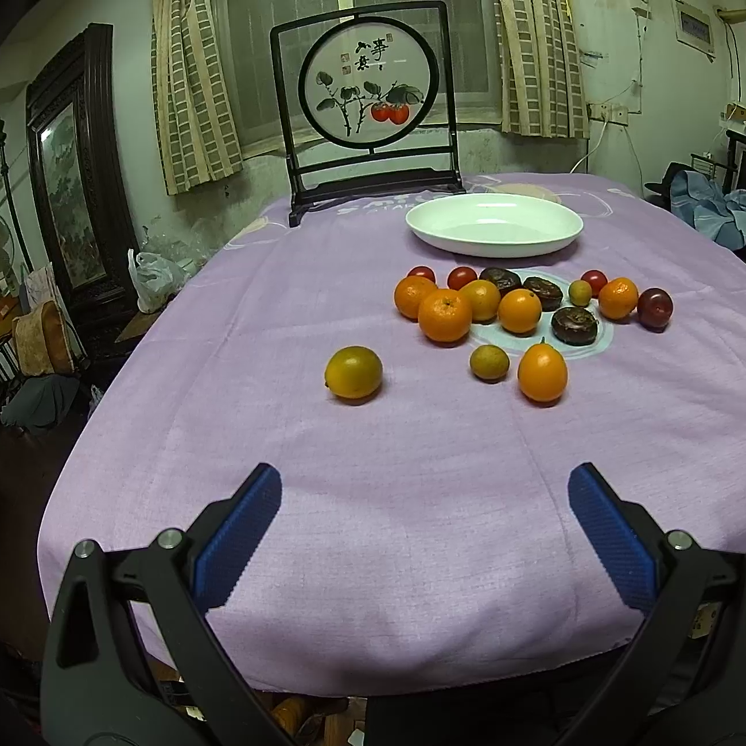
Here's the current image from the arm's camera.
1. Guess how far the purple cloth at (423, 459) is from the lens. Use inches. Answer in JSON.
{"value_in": 8.1}
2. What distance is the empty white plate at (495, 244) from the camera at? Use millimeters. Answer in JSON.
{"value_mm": 373}
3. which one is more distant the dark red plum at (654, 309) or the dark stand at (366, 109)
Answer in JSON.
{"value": "dark stand"}
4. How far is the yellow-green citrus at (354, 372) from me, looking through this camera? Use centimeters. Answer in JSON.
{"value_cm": 23.8}
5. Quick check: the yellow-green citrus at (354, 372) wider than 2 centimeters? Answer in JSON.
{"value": true}
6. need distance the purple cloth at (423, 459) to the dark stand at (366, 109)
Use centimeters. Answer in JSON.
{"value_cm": 67.6}
